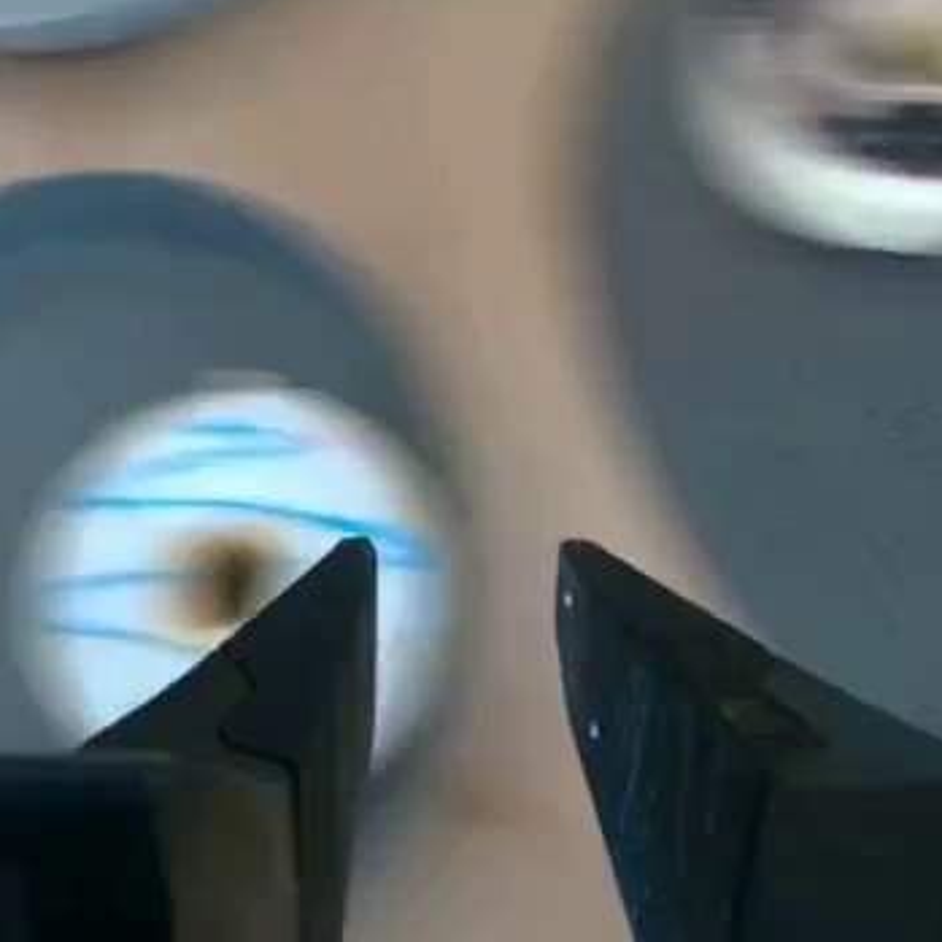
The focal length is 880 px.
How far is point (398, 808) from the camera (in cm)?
18.1
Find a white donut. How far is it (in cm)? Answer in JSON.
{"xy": [238, 473], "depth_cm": 18.0}
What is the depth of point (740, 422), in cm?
19.0
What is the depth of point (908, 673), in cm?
17.1
